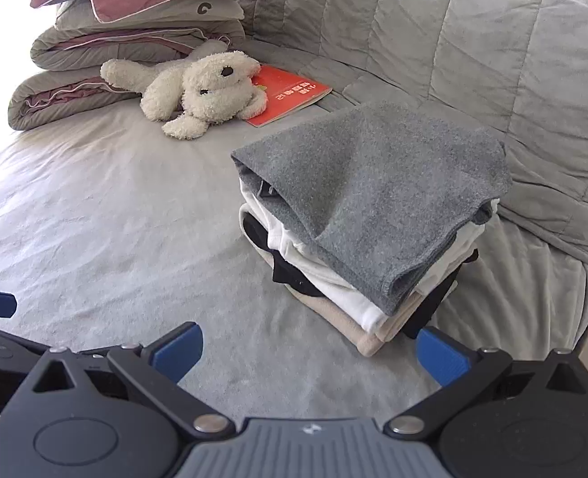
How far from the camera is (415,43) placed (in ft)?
1.444

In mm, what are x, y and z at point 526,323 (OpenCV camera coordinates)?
(227, 83, 262)

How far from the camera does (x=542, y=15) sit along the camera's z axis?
268 mm

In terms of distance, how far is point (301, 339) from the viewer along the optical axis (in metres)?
0.260

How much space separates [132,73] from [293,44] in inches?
14.17

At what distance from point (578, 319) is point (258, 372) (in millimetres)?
350

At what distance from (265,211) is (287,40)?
1.944ft

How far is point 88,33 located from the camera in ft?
1.658

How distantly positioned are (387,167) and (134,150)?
394mm

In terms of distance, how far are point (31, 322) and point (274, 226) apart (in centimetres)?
25.7

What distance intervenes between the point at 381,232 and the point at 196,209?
9.35 inches

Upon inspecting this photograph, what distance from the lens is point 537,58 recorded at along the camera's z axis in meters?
0.296

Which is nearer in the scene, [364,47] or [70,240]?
[70,240]

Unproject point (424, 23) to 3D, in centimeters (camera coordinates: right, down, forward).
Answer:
(19.8, -34.0, 41.4)

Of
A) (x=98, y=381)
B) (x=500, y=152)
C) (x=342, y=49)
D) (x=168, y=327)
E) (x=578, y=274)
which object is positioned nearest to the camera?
(x=98, y=381)

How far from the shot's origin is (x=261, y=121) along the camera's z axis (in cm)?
52.4

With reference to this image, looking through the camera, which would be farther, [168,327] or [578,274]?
[578,274]

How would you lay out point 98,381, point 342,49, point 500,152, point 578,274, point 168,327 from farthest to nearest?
point 342,49, point 578,274, point 168,327, point 500,152, point 98,381

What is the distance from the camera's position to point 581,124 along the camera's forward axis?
0.278 metres

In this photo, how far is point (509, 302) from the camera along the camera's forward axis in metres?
0.281

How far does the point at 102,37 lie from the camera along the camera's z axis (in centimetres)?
52.6

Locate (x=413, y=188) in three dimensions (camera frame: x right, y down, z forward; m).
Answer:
(0.080, -0.034, 0.213)
